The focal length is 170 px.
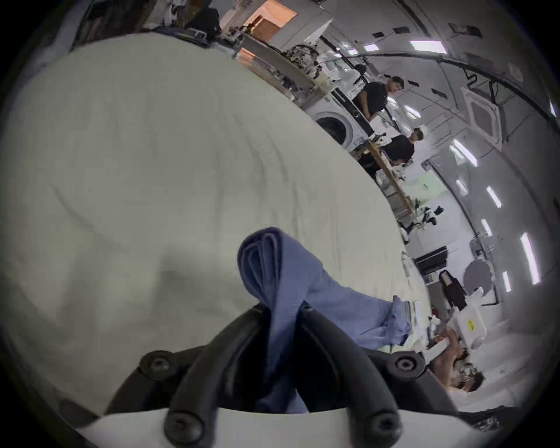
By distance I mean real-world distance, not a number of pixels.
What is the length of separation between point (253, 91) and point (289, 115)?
0.603 ft

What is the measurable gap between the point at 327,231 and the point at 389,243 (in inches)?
22.15

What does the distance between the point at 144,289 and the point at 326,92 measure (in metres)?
1.597

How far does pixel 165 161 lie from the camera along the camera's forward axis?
171 mm

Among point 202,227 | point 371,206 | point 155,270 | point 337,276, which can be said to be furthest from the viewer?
point 371,206

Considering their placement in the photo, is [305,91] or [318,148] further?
[305,91]

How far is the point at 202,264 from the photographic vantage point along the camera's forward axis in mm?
164

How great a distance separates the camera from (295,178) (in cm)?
37.3

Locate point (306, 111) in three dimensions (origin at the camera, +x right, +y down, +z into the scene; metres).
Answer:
(0.229, -0.993, 1.232)

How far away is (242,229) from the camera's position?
0.718ft

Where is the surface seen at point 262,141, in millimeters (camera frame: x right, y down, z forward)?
(-41, -190, 349)

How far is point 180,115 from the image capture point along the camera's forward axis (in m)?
0.212

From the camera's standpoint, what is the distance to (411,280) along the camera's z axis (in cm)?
80.8

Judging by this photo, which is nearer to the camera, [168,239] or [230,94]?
[168,239]

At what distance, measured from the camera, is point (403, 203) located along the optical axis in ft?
6.384

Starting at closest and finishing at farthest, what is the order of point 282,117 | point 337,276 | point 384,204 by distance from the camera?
point 337,276
point 282,117
point 384,204

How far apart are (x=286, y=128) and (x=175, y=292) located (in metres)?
0.541

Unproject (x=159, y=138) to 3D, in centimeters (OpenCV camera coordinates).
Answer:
(-17.1, -12.2, 17.3)

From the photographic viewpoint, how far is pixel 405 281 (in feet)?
2.239

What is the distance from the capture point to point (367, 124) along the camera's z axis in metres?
1.226

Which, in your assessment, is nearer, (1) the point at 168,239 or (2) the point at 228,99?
(1) the point at 168,239

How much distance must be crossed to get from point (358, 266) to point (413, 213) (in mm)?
2579

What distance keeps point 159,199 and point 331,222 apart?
1.179ft
